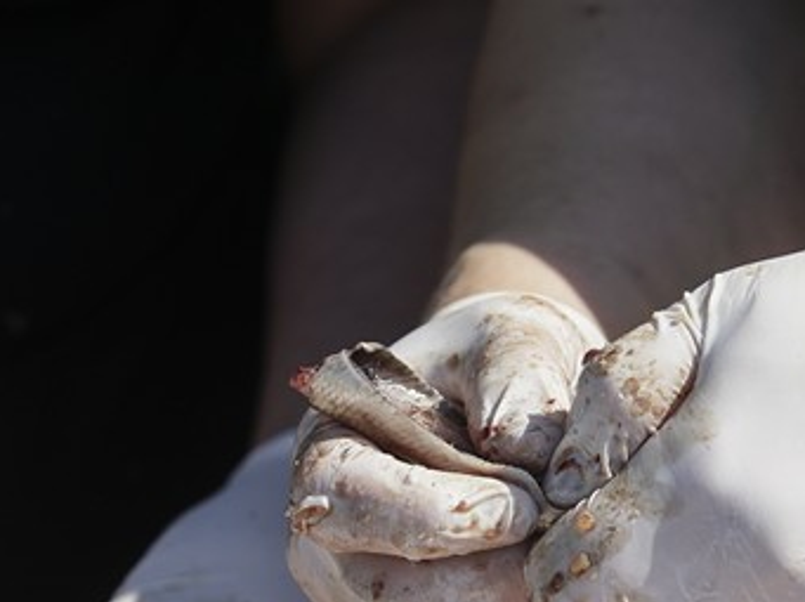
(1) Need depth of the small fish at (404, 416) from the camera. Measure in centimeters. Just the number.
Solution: 94.5
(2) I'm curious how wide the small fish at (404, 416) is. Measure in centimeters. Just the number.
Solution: 2.5
